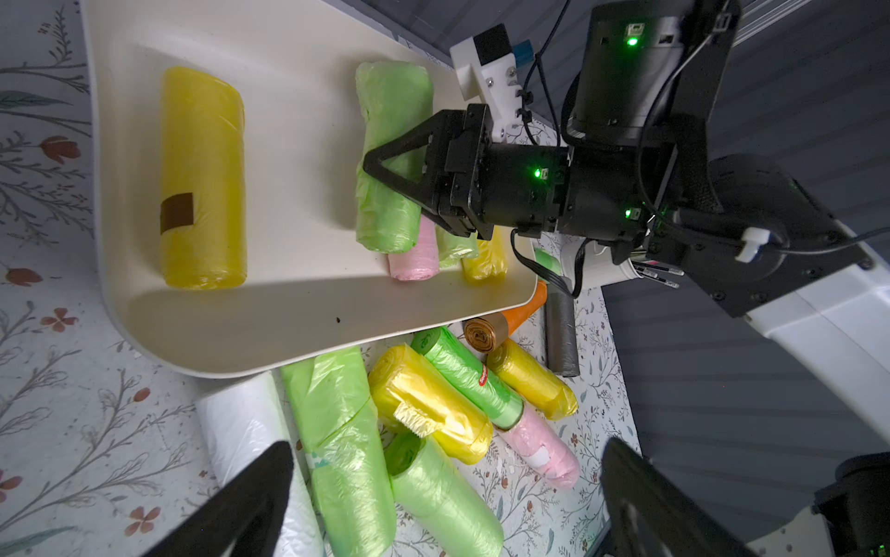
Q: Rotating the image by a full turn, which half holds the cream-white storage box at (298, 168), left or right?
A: left
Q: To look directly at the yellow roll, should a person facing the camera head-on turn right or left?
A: right
